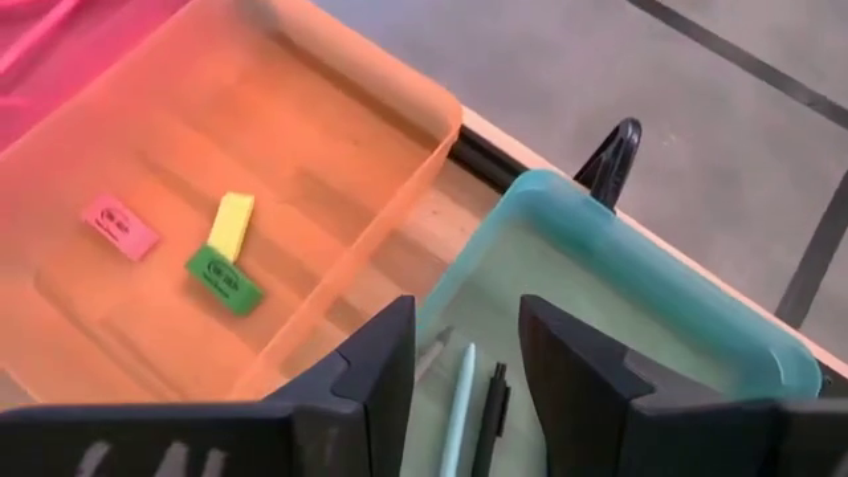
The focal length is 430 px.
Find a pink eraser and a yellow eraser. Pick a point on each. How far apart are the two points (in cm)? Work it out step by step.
Pink eraser: pixel (107, 216), depth ≈ 28.2 cm
Yellow eraser: pixel (225, 240), depth ≈ 28.1 cm
Difference across the image ≈ 8.1 cm
Depth difference = 28.2 - 28.1 = 0.1 cm
Total distance = √(difference across the image² + depth difference²) = √(8.1² + 0.1²) = 8.1 cm
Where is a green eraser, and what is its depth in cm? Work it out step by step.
Position in the image: (210, 266)
Edge pixels: (195, 253), (253, 307)
Span in the image = √((253 - 195)² + (307 - 253)²) = 79 px
True span ≈ 5.0 cm
Distance from the camera = focal length × true span / span in the image = 430 × 5.0 / 79 = 27.2 cm
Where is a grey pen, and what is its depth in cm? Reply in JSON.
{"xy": [431, 353], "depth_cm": 27.4}
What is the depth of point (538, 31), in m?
1.446
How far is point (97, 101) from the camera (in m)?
0.254
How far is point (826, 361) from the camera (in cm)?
27.5
